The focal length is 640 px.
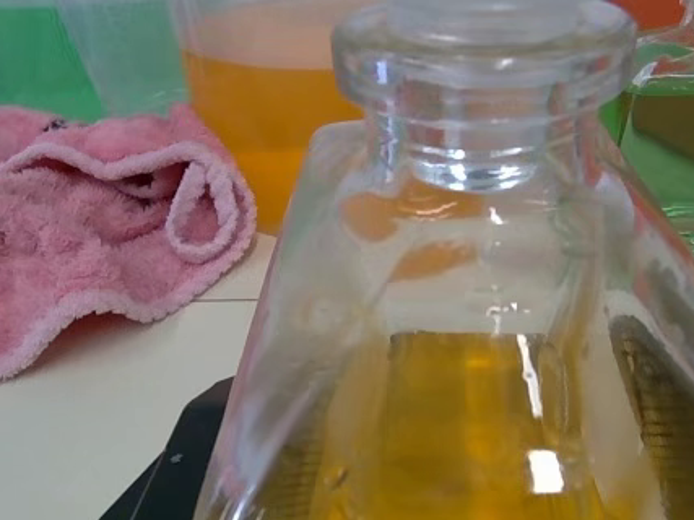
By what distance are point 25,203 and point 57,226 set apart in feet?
0.048

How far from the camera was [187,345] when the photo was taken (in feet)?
0.805

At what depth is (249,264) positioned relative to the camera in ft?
0.947

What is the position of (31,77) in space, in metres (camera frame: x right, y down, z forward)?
(-0.181, -0.105, 0.395)

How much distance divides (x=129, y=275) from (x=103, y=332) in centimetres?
2.5

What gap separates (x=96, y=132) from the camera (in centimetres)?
30.9

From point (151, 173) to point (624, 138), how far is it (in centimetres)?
20.4

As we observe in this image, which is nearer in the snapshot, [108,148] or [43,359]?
[43,359]

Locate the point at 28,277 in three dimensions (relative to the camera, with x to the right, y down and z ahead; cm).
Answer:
(-12.1, 0.7, 25.6)

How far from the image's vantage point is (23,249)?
25.7 centimetres

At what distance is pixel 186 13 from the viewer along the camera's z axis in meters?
0.259

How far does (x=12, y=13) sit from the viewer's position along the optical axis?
374 millimetres

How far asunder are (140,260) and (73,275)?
0.035 m

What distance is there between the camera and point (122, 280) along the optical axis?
0.255 m

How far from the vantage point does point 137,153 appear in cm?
30.0

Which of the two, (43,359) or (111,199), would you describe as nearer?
(43,359)

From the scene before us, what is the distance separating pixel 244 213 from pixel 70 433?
0.118 meters

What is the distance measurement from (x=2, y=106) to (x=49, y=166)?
14.0cm

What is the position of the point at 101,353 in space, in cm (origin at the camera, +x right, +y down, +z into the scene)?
(-9.1, 3.5, 24.5)

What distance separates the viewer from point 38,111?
1.310 feet
